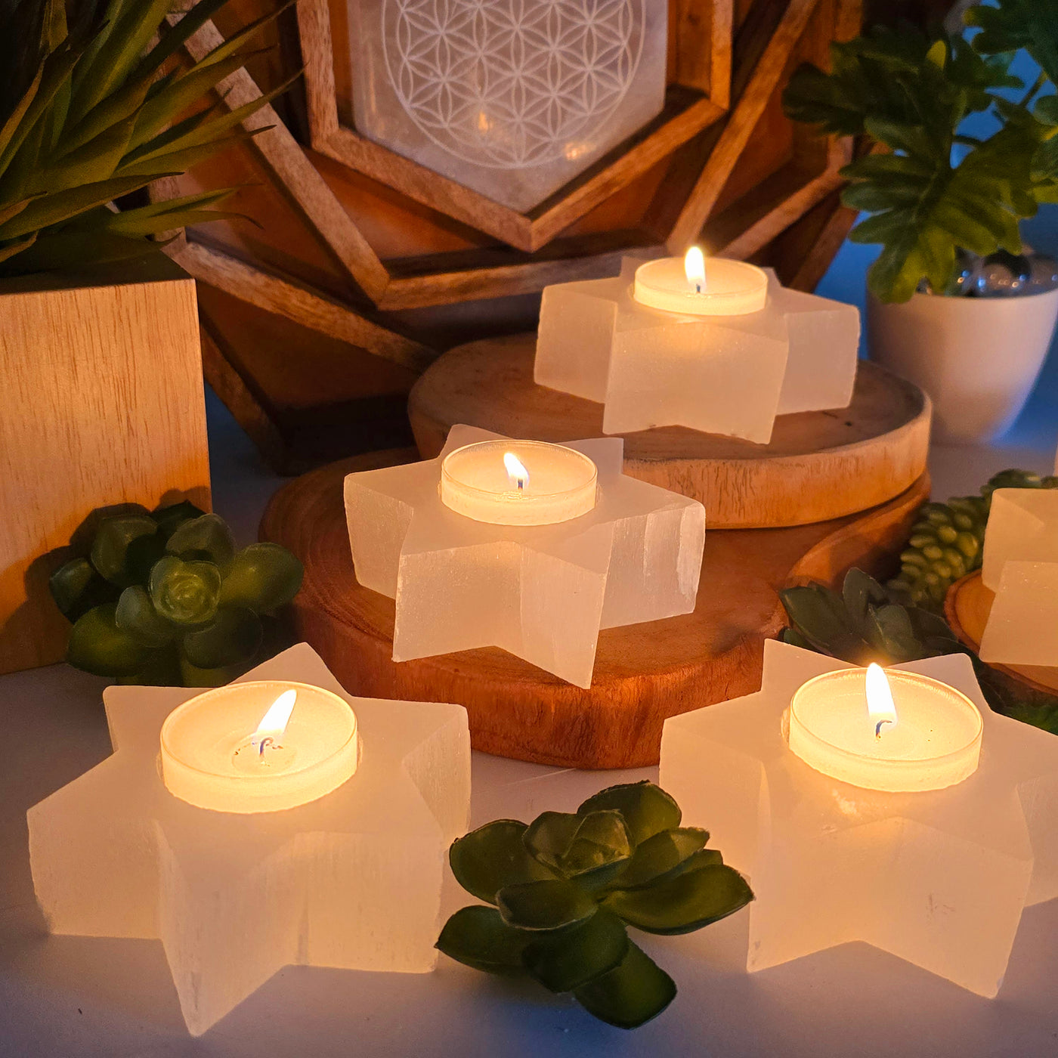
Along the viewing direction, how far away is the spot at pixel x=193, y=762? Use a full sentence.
The estimated depth of the spot at pixel x=193, y=762 from the camera is 382 mm.
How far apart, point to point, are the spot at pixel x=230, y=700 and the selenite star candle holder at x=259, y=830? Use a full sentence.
From the spot at pixel x=230, y=700 to the selenite star candle holder at x=259, y=830 it is 39 mm.
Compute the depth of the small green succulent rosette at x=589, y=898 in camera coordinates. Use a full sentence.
In camera coordinates, the small green succulent rosette at x=589, y=898 has a depth of 373 mm.
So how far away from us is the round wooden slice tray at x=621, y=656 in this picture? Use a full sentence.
The estimated depth of the round wooden slice tray at x=621, y=656 from the camera is 465 mm.
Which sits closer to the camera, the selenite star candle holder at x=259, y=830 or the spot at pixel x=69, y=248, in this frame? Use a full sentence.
Depth-wise, of the selenite star candle holder at x=259, y=830 and the spot at pixel x=69, y=248, the nearer is the selenite star candle holder at x=259, y=830.
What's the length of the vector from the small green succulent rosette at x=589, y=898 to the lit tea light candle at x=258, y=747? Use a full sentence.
The estimated distance from the lit tea light candle at x=258, y=747 to the small green succulent rosette at x=589, y=898 is 71 mm.
